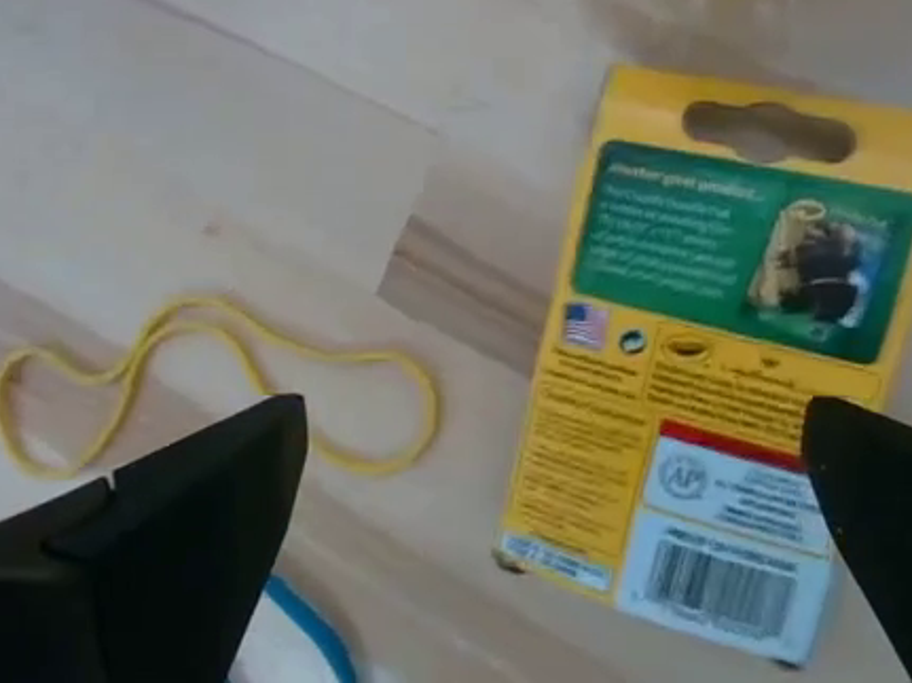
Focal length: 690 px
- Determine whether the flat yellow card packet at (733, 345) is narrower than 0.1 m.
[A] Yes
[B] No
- A
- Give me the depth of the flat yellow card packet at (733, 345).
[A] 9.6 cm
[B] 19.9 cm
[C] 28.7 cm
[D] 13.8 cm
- D
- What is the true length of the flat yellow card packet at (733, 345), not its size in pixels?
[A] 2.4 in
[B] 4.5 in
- B
